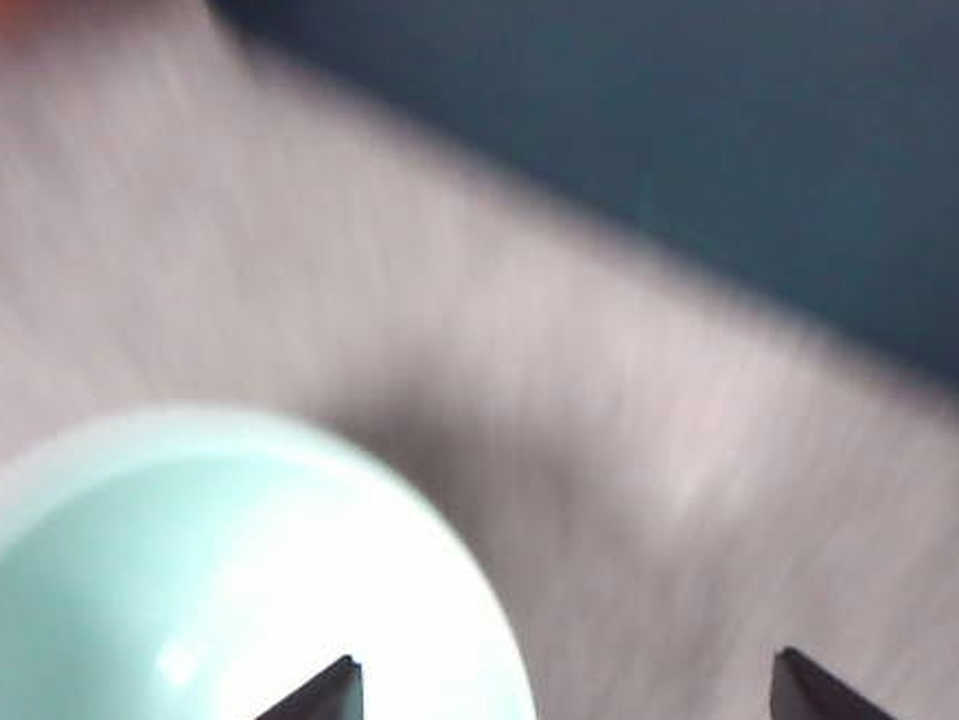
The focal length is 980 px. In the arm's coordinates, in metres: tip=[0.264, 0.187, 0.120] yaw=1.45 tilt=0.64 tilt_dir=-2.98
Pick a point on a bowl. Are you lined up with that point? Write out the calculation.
Bowl: pixel (165, 570)
Spot straight below the gripper: (652, 689)
Gap right in the picture ~ -0.100 m
Gap up in the picture ~ 0.023 m
Picture right, in the arm's axes = (cos(yaw), sin(yaw)) = (cos(1.45), sin(1.45)) = (0.121, 0.993)
Picture up, in the arm's axes = (-sin(yaw), cos(yaw)) = (-0.993, 0.121)
Move = gap right * picture right + gap up * picture up = -0.100 * (0.121, 0.993) + 0.023 * (-0.993, 0.121) = (-0.035, -0.097) m
Goal = tip + move = (0.264, 0.187) + (-0.035, -0.097) = (0.229, 0.090) m
Distance to move = sqrt((-0.035)**2 + (-0.097)**2) = 0.103 m
Lined up (within 0.02 m)? 0.103 >= 0.02, so no
